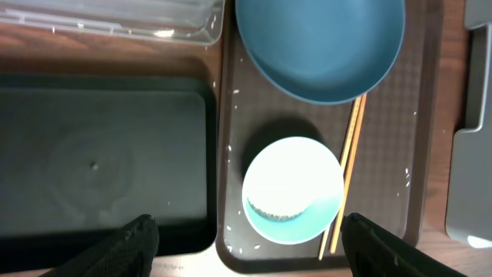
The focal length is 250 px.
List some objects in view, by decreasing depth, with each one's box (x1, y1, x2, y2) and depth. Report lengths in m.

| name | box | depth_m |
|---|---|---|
| brown tray | [217, 0, 443, 273] | 0.356 |
| wooden chopstick | [318, 94, 367, 261] | 0.341 |
| blue bowl | [236, 0, 405, 104] | 0.319 |
| blue bowl | [242, 137, 344, 245] | 0.313 |
| clear plastic container | [0, 0, 225, 45] | 0.286 |
| black baking pan | [0, 75, 217, 272] | 0.272 |

